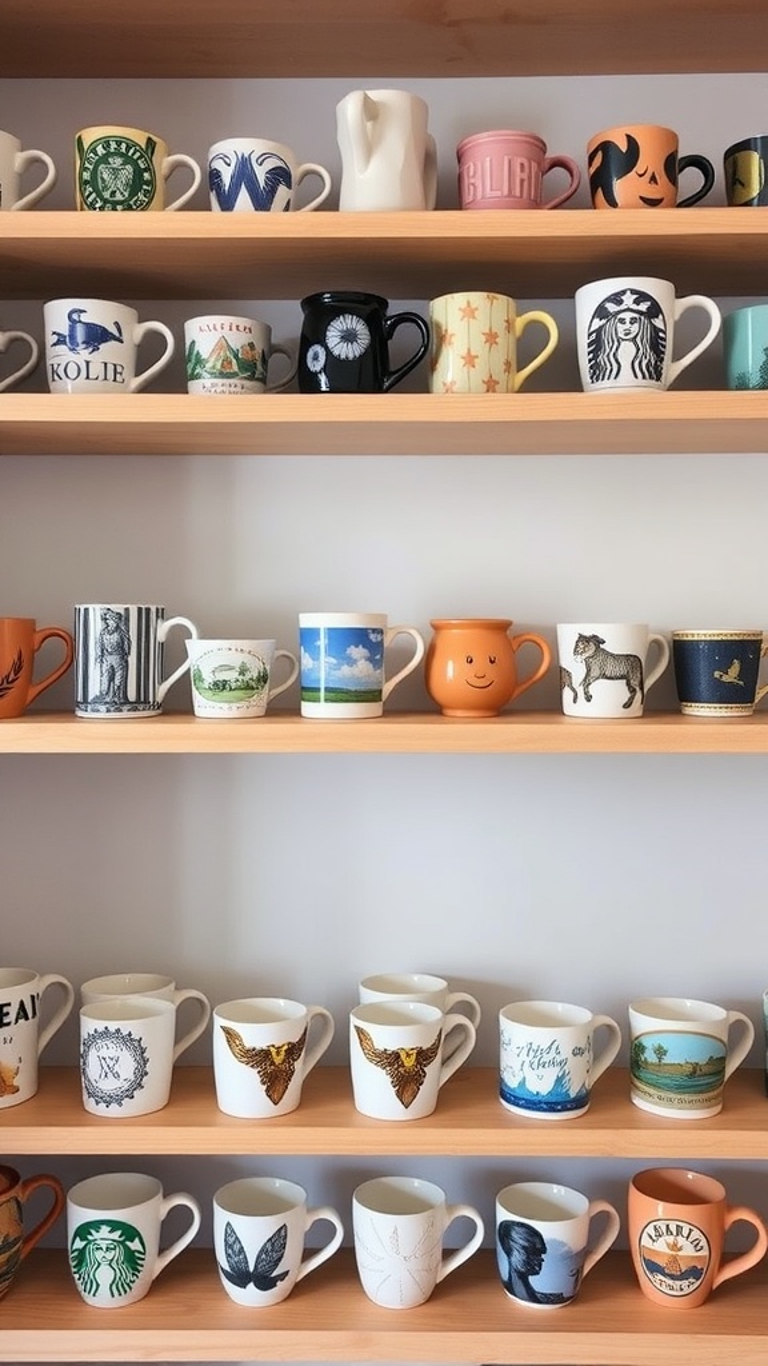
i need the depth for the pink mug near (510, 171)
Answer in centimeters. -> 154.6
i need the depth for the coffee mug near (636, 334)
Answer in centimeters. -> 152.7
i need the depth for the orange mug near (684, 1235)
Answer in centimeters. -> 158.9
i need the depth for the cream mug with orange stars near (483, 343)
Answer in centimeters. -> 154.4
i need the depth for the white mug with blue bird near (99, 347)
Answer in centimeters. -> 157.1
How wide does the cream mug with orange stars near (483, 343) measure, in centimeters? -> 11.4
